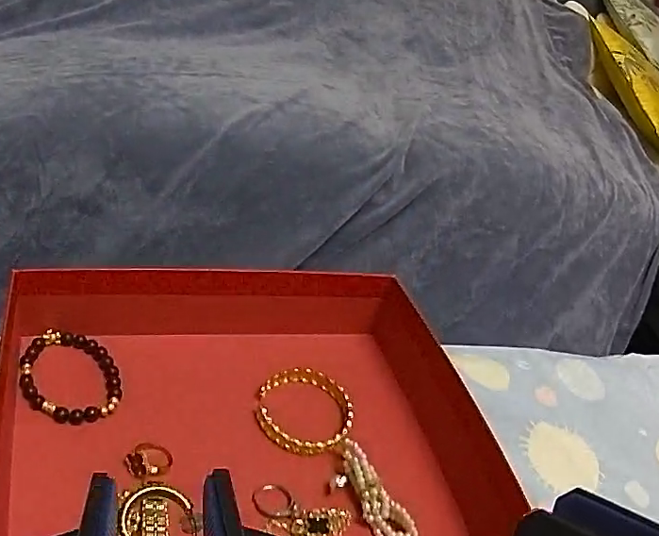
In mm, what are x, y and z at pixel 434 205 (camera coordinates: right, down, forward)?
(158, -94, 862)

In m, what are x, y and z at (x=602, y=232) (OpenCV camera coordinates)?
(0.524, -0.080, 1.022)

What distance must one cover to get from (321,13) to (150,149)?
0.57 m

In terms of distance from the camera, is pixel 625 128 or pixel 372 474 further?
pixel 625 128

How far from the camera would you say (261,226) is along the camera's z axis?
76.4cm

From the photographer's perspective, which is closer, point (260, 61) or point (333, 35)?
point (260, 61)

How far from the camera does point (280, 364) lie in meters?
0.35

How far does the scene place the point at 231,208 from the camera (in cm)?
74.3

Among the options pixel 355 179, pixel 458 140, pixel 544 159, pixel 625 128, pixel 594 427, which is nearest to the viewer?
pixel 594 427

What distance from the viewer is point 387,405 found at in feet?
1.15

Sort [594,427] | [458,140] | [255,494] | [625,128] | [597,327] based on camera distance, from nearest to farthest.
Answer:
[255,494] → [594,427] → [458,140] → [597,327] → [625,128]

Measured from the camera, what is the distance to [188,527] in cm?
24.5

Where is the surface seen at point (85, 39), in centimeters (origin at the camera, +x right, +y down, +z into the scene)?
(-36.3, -37.9, 82.9)

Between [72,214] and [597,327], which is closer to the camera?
[72,214]

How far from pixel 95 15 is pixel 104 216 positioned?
17.44 inches

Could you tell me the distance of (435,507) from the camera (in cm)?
29.8

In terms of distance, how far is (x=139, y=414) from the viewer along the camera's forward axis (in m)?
0.29

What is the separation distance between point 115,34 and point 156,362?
746mm

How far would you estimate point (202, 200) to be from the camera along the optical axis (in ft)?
2.38

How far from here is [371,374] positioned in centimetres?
37.2

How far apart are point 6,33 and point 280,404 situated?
846mm

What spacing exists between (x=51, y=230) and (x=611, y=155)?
1074 mm

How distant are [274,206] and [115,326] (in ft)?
1.49
